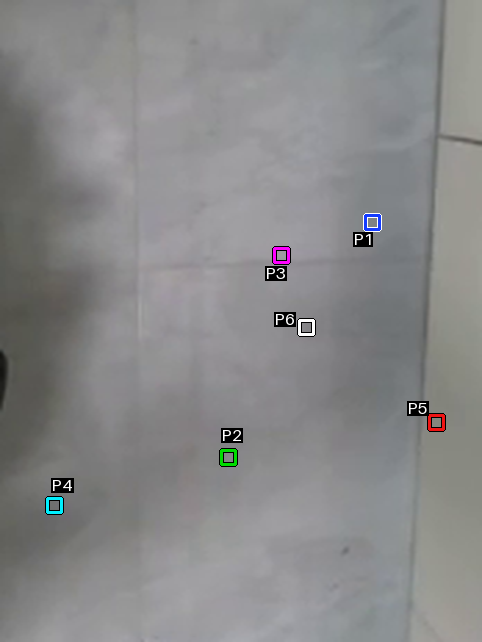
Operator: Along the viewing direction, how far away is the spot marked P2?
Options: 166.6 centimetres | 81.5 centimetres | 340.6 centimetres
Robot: 81.5 centimetres
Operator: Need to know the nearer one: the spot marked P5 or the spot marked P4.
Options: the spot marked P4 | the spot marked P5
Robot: the spot marked P5
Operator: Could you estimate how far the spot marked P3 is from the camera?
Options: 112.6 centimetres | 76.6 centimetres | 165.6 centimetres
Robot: 76.6 centimetres
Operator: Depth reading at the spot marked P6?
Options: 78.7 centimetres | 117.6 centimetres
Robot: 78.7 centimetres
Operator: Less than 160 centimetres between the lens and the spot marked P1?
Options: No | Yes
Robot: Yes
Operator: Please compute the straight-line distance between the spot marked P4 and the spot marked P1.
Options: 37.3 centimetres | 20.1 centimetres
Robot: 37.3 centimetres
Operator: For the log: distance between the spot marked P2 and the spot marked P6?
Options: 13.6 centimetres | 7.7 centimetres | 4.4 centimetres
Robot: 13.6 centimetres
